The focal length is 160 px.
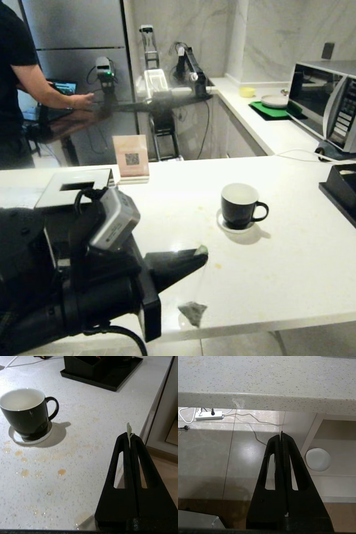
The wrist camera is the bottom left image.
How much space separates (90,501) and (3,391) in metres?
0.481

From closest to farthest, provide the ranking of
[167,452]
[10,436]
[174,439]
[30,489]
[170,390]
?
[30,489]
[10,436]
[170,390]
[167,452]
[174,439]

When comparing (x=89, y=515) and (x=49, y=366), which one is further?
(x=49, y=366)

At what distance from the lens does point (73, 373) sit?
2.051 ft

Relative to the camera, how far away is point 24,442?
1.362 ft

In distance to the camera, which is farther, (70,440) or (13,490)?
(70,440)

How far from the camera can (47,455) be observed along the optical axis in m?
0.387

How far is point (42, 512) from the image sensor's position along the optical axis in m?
0.298

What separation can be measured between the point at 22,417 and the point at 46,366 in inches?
18.22

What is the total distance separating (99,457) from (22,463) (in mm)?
167

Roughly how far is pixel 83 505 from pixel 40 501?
7.8cm

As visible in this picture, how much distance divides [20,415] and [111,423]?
0.752 ft

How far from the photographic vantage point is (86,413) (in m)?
0.493

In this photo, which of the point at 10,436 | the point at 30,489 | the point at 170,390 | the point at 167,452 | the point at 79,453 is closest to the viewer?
the point at 30,489

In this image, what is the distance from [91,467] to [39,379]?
0.447 m

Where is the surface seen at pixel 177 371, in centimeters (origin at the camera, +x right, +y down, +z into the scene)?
(53.0, -44.2, 89.4)

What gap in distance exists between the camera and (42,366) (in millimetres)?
721

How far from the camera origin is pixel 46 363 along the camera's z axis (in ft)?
2.446

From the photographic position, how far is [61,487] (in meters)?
0.330

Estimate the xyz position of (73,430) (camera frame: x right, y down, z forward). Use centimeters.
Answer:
(-4.1, -4.0, 44.5)

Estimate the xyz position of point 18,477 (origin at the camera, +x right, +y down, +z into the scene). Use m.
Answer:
(-0.142, 0.066, 0.351)

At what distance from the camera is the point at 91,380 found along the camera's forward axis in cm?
60.2

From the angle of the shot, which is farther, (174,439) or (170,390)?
(174,439)
